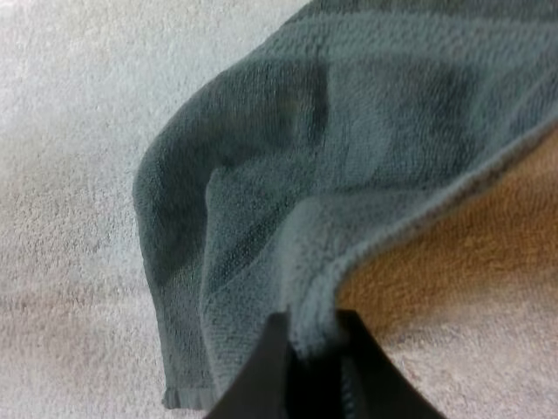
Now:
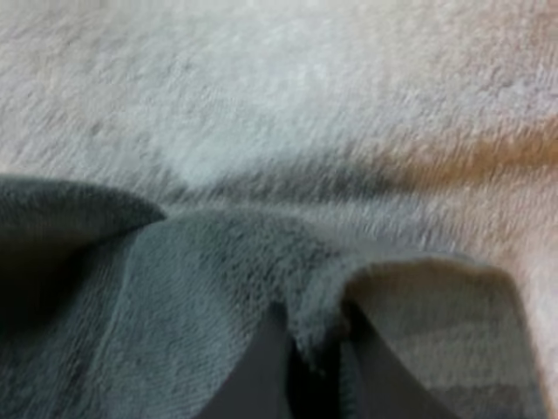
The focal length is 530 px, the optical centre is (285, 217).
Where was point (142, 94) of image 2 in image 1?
[129, 208]
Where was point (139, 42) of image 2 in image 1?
[127, 172]
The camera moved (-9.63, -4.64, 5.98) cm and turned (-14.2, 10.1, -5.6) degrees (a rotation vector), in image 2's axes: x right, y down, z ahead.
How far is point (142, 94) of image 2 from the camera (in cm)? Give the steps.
In image 1: (129, 208)
Lens distortion: small
Without the rotation = (129, 208) rotated by (14.2, -10.1, 5.6) degrees = (20, 45)
Parallax in x = 20 − 142 = -122 px
Pixels from centre = 20 − 285 = -265 px
Depth = (focal length × move right − pixels from centre × move ahead) ÷ parallax = (530 × (-9.63) − (-265) × 5.98) ÷ (-122) = (-5103.9 − (-1584.7)) ÷ (-122) = -3519.2 ÷ (-122) = 28.8 cm
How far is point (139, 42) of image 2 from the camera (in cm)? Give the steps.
In image 1: (127, 172)
Lens distortion: small
Without the rotation = (127, 172) rotated by (14.2, -10.1, 5.6) degrees = (18, 2)
Parallax in x = 18 − 139 = -121 px
Pixels from centre = 18 − 285 = -267 px
Depth = (focal length × move right − pixels from centre × move ahead) ÷ parallax = (530 × (-9.63) − (-267) × 5.98) ÷ (-121) = (-5103.9 − (-1596.66)) ÷ (-121) = -3507.24 ÷ (-121) = 29.0 cm
